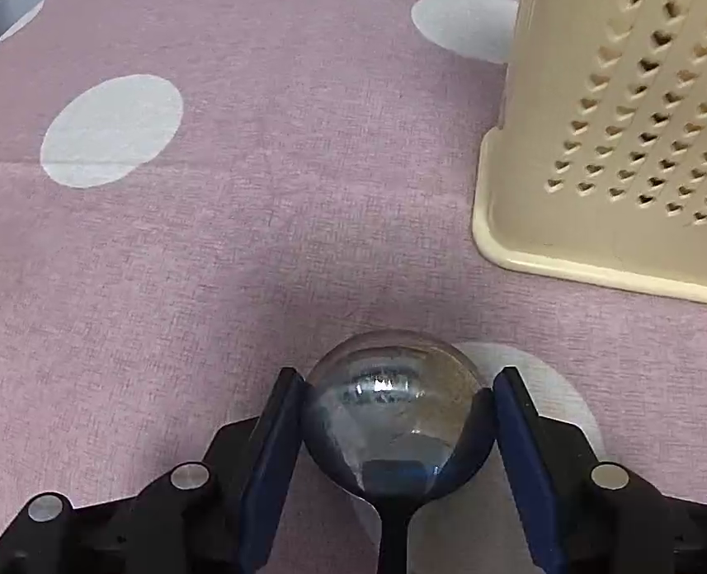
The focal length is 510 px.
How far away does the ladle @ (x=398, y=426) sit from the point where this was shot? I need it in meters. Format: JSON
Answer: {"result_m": 0.107}
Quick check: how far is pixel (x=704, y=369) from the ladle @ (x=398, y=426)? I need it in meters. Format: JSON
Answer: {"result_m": 0.105}
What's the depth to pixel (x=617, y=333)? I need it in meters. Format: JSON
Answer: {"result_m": 0.141}
